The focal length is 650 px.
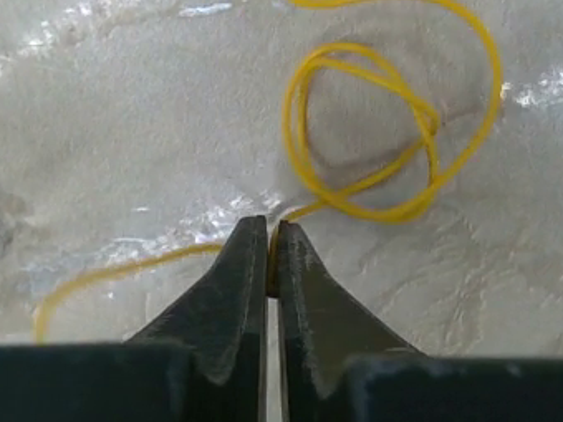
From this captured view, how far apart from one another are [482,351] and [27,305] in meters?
0.133

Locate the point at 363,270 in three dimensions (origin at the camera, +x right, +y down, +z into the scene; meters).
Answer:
(0.021, 0.015, 0.173)

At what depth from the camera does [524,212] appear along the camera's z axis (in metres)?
0.158

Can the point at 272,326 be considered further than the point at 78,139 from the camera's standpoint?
No

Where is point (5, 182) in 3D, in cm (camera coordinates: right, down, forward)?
(-7.8, -0.8, 18.4)

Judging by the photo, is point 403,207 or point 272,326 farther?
point 403,207

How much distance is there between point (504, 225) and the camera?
0.161 metres

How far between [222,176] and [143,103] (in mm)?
28

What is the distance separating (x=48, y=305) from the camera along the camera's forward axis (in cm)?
19.8

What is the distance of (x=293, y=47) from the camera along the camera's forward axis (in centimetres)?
15.3

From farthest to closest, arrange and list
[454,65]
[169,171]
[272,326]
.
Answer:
[169,171] > [454,65] > [272,326]

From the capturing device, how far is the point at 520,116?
0.150 metres

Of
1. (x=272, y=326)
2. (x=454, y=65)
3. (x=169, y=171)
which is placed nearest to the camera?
(x=272, y=326)

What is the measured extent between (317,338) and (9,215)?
13.6 cm

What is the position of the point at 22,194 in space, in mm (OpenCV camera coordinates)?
(-74, -5, 185)

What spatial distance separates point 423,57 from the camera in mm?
149

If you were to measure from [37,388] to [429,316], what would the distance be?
152 millimetres

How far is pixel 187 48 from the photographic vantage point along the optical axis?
15.8cm

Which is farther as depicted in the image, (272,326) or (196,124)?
(196,124)

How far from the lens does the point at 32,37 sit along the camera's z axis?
0.165 m

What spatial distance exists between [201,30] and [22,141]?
0.202 ft

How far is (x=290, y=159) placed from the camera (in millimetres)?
165
